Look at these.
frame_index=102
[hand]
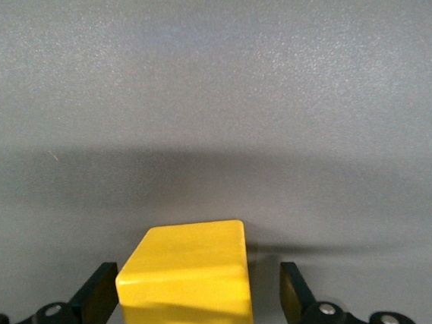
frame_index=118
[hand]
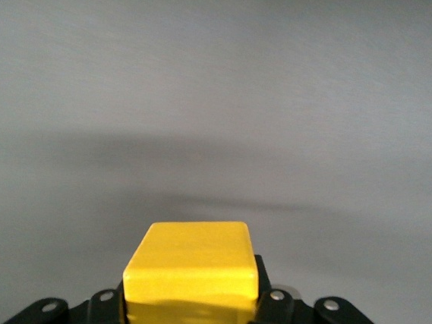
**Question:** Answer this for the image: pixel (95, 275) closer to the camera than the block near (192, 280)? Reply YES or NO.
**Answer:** NO.

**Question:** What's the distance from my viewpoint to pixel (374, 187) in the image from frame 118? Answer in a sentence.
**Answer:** From where the picture was taken, pixel (374, 187) in the image from frame 118 is about 9.8 inches away.

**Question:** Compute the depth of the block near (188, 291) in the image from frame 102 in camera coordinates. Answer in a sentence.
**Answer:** From the lens, the block near (188, 291) in the image from frame 102 is about 4.1 inches away.

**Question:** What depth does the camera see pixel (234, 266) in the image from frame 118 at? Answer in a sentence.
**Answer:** Measured from the camera, pixel (234, 266) in the image from frame 118 is 4.2 inches away.

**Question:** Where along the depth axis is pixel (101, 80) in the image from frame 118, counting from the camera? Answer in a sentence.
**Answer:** Pixel (101, 80) in the image from frame 118 appears at a camera distance of 9.6 inches.

